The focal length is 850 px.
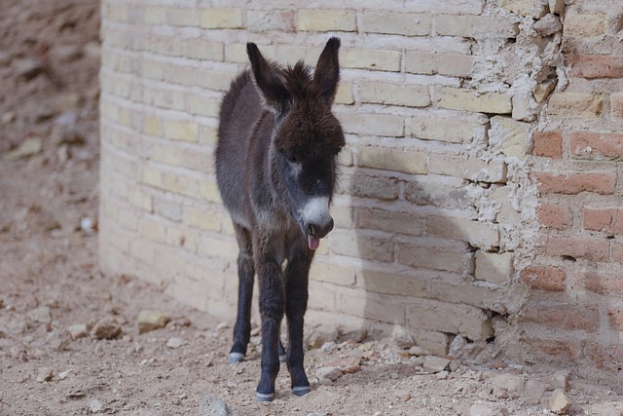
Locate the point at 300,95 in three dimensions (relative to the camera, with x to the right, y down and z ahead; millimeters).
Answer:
(-51, -515, 3928)

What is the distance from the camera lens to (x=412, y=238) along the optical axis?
464 centimetres

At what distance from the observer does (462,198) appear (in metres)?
4.46

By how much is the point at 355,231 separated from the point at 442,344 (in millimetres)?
787

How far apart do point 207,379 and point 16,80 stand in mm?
7518

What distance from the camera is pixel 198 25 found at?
5340 mm

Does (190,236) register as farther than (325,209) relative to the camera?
Yes

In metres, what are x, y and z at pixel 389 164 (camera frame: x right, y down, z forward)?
(0.43, -0.24, 4.65)

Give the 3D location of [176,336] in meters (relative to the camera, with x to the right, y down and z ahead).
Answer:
(-0.85, 0.81, 5.36)

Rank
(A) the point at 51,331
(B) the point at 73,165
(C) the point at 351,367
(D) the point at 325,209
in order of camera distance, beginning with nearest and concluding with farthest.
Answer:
1. (D) the point at 325,209
2. (C) the point at 351,367
3. (A) the point at 51,331
4. (B) the point at 73,165

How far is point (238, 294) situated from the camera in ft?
17.2

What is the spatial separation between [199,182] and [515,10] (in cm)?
236

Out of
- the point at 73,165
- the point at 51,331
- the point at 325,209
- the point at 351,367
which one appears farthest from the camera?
the point at 73,165

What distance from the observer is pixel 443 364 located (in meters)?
4.46

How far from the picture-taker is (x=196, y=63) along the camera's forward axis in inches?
214

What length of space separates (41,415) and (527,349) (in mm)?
2425

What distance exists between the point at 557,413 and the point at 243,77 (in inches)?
98.5

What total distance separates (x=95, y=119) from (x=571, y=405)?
7.98 metres

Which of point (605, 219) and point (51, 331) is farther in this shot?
point (51, 331)

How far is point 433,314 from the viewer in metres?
4.62

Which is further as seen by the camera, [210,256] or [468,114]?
[210,256]

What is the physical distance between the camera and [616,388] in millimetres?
4148

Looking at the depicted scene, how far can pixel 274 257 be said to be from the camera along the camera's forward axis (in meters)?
4.27
